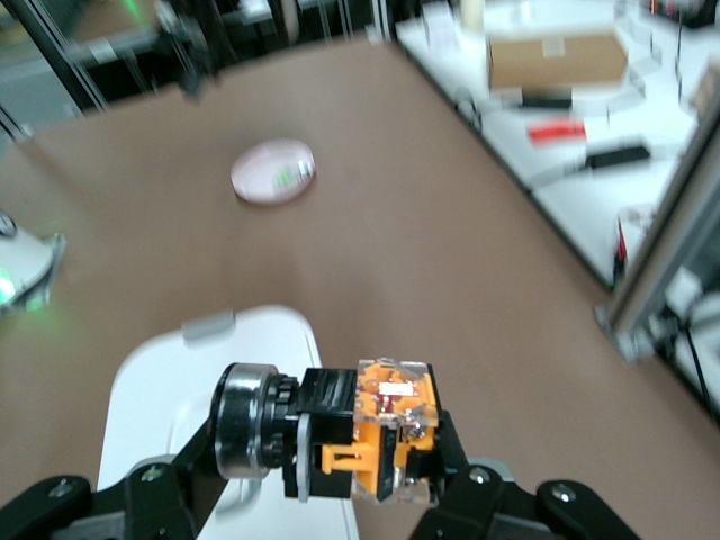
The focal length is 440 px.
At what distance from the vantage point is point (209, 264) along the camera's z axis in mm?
825

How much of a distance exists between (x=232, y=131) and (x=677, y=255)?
101.5 cm

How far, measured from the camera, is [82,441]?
2.061 ft

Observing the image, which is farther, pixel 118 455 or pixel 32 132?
pixel 32 132

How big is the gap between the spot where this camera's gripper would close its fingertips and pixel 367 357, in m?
0.489

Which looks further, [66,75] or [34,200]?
[66,75]

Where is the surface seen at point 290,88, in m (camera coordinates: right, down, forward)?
(-0.205, -0.522, 1.234)

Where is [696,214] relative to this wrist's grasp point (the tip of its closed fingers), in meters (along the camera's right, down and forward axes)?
(0.334, -0.115, 0.253)

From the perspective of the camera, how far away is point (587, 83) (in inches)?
39.72

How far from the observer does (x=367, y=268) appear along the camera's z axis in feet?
2.491

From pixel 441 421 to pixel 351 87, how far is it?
1179 millimetres

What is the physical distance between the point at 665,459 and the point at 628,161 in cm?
55.4

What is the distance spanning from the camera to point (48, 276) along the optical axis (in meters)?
0.874

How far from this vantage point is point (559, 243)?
731 mm

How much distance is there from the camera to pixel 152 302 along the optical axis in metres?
0.785

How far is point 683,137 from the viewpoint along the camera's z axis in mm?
855

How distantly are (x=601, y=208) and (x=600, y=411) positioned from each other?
38.5 centimetres

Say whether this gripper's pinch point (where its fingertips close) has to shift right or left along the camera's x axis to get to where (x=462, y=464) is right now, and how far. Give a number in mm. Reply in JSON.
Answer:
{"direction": "right", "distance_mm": 38}

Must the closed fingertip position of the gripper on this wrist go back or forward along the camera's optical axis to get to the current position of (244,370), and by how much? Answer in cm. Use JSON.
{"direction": "back", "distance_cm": 2.7}

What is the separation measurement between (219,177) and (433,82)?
611 mm

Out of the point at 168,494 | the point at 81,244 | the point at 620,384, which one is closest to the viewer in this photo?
the point at 168,494

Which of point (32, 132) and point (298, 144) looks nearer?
point (298, 144)

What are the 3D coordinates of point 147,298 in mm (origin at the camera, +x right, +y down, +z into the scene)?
(-393, 49, 793)

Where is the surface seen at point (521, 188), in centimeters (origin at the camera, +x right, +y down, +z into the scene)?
(30.9, -16.3, 84.8)

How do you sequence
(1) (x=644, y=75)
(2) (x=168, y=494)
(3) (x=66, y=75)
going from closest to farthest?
(2) (x=168, y=494) < (1) (x=644, y=75) < (3) (x=66, y=75)

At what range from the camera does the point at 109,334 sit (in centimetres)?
75.1

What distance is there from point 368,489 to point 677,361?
615mm
